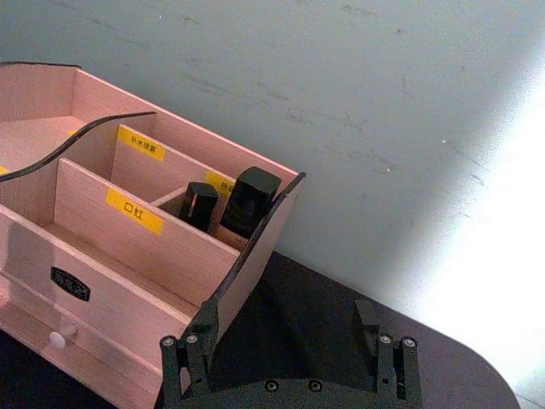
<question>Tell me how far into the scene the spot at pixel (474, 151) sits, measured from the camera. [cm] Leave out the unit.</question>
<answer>35.0</answer>
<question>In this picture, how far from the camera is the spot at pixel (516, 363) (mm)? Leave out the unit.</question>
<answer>427</answer>
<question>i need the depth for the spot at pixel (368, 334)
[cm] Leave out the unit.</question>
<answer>14.4</answer>
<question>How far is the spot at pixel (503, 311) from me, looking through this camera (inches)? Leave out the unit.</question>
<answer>16.0</answer>
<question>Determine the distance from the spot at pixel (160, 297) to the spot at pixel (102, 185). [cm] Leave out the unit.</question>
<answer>9.4</answer>
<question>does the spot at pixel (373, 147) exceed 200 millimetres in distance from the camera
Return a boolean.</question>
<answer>True</answer>
